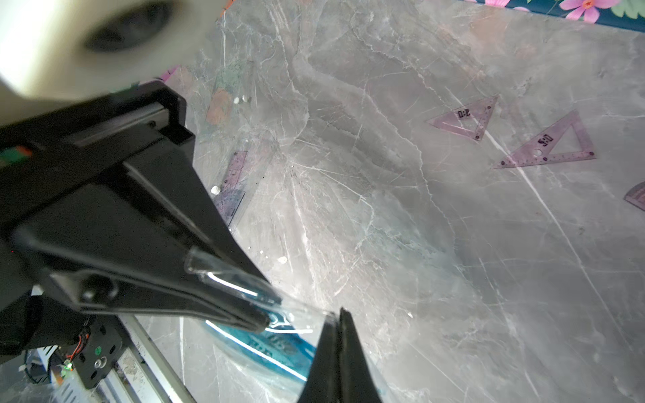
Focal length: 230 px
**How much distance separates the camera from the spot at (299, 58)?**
44.8 centimetres.

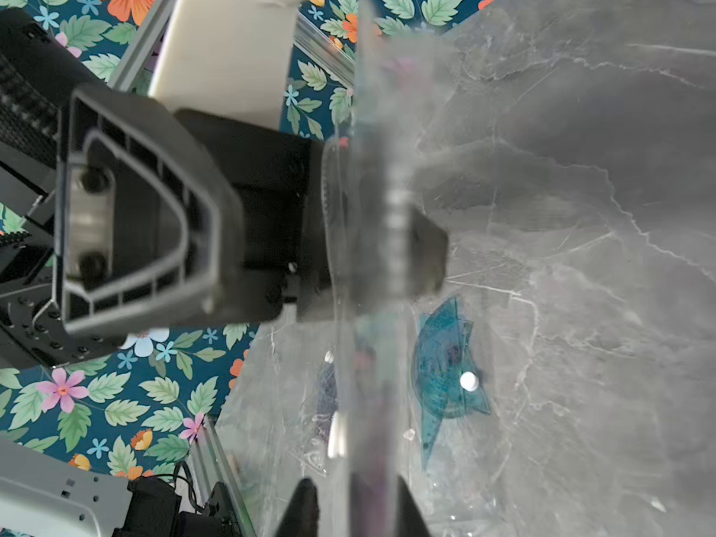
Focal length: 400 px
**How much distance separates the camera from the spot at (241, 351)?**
80.3 centimetres.

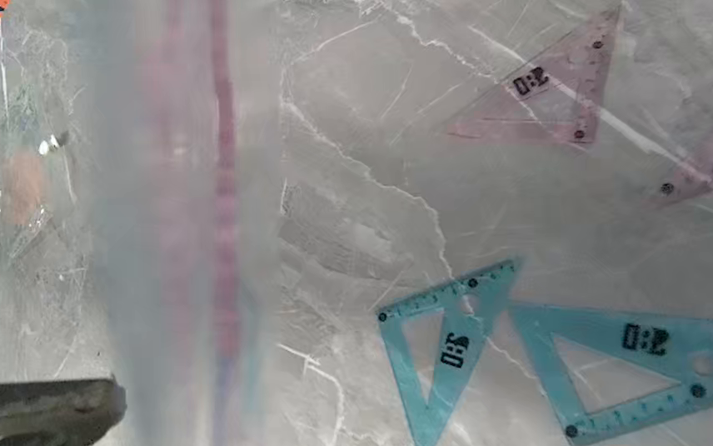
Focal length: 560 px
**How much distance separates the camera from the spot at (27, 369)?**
39.2 centimetres.

